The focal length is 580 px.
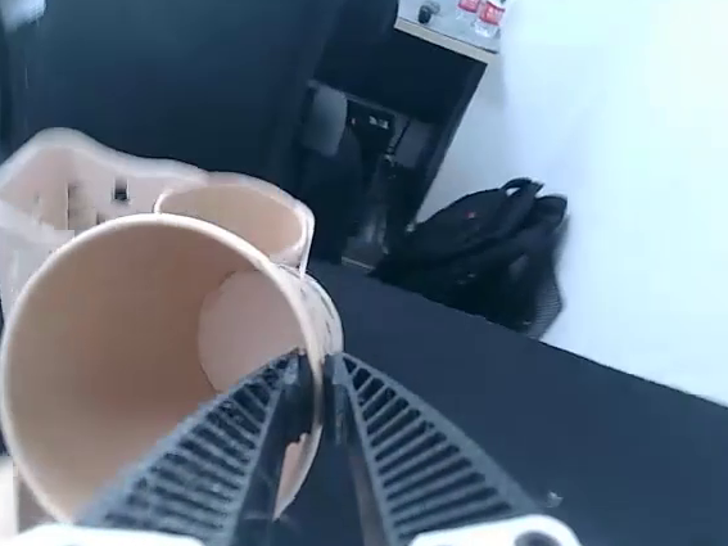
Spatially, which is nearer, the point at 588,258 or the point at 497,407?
the point at 497,407

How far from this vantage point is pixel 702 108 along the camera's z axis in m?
0.920

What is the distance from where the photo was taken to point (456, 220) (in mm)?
1397

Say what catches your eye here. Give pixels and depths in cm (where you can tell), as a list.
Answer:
- black backpack (478, 252): 131.7 cm
- paper cup (145, 350)

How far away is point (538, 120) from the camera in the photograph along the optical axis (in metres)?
1.390

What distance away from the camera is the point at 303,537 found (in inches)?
13.02

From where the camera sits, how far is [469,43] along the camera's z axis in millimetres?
1390

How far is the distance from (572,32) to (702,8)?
0.383 meters

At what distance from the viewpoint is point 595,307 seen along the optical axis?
3.489 feet

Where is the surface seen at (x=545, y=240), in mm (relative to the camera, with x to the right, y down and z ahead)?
(381, -68, 1236)

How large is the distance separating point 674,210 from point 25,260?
93.0 cm

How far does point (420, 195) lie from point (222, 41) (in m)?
1.021

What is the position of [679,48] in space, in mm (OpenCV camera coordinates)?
(537, -382, 996)

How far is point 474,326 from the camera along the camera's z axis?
502mm

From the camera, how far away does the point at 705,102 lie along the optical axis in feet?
3.007

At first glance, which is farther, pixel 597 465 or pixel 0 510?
pixel 597 465

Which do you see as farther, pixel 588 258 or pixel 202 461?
pixel 588 258

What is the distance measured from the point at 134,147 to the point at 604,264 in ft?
2.669
